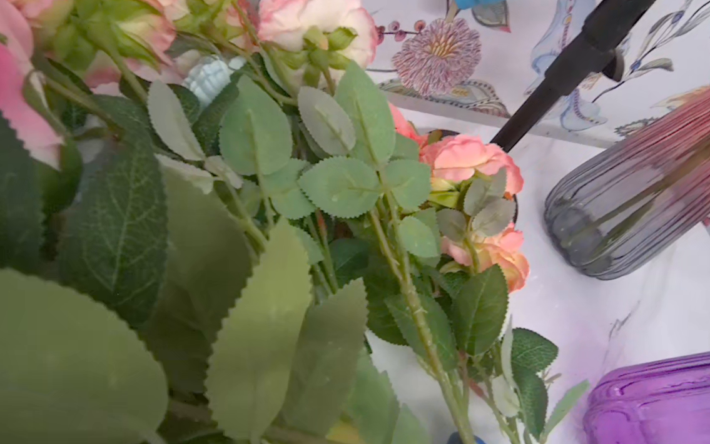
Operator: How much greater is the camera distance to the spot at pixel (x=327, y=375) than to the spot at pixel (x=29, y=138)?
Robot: Just about 23 millimetres.
